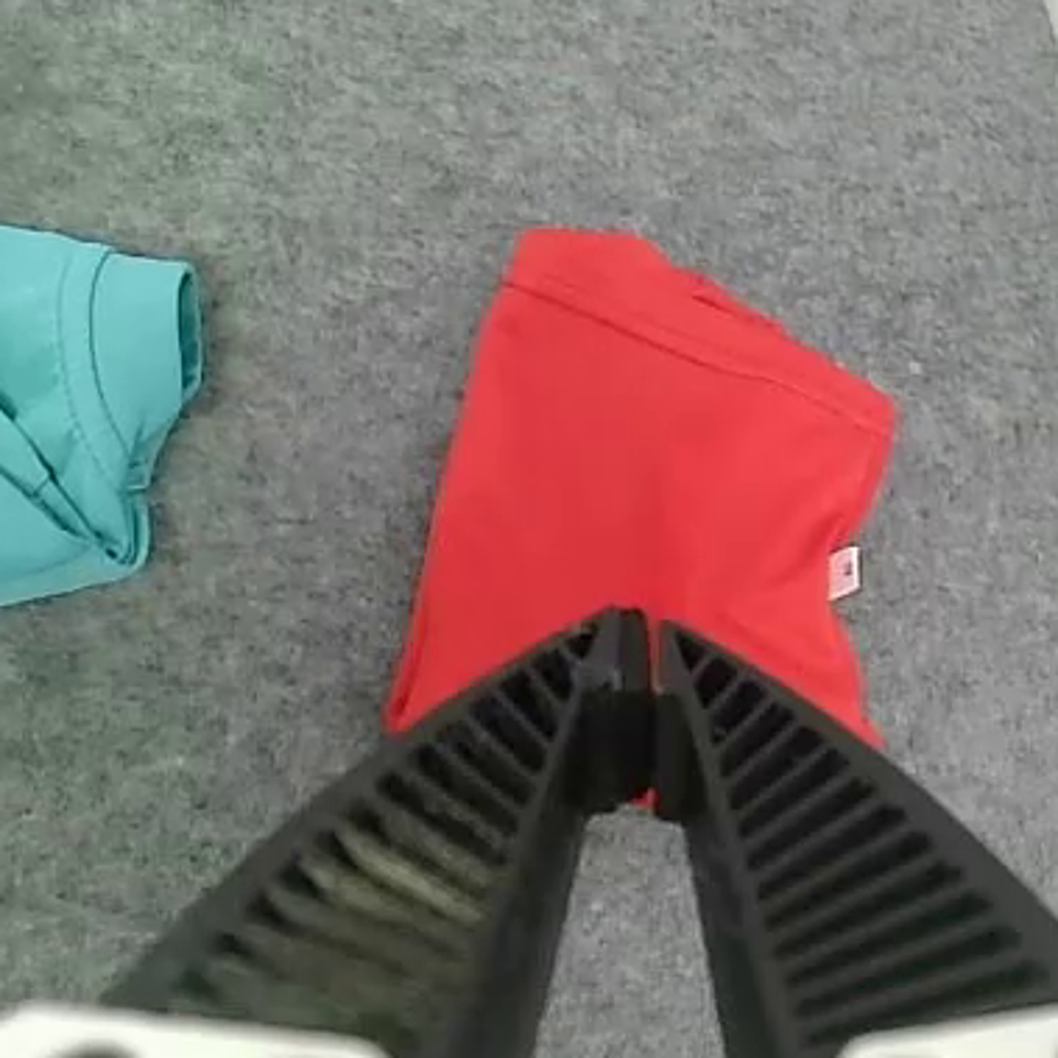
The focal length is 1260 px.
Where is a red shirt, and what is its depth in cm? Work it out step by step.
Position in the image: (657, 473)
Edge pixels: (442, 476), (877, 496)
Size in the image = √((877 − 442)² + (496 − 476)²) = 435 px
True size ≈ 13.2 cm
Distance from the camera = focal length × true size ÷ size in the image = 1260 × 13.2 ÷ 435 = 38.2 cm
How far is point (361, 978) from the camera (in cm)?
8.3
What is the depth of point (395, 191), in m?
0.412
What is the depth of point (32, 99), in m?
0.370
